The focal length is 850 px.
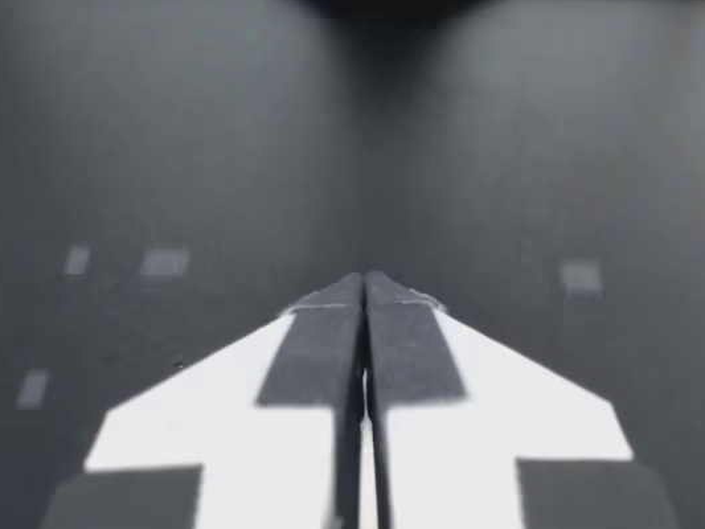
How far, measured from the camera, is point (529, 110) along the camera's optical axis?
52.6 cm

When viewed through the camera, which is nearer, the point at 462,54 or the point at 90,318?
the point at 90,318

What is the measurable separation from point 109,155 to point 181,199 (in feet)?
0.20

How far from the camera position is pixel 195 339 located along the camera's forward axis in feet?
1.34

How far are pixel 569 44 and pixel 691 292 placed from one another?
225mm

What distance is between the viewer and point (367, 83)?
54.5cm

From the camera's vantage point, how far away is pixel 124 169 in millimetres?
489

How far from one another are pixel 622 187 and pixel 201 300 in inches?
9.58

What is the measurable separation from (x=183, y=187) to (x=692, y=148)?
30.1 centimetres

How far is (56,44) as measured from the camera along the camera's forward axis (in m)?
0.57

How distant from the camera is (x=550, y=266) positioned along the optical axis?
438 mm

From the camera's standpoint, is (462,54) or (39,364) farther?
(462,54)

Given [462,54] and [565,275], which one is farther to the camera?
[462,54]

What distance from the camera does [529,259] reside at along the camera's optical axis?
0.44 m

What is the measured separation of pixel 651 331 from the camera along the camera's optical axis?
40.8 centimetres

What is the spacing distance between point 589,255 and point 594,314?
0.04 m

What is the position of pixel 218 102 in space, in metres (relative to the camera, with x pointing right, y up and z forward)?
(-0.084, 0.102, 0.531)

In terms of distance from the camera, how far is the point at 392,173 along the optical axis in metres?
0.49

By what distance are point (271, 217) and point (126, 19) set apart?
0.23 m

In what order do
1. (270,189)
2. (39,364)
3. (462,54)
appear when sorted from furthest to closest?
(462,54) → (270,189) → (39,364)

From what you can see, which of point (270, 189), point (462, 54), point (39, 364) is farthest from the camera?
point (462, 54)

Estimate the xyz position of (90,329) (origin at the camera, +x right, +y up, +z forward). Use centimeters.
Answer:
(-12.6, -3.2, 41.2)

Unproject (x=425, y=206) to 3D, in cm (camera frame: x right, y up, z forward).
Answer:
(4.0, 3.2, 46.8)
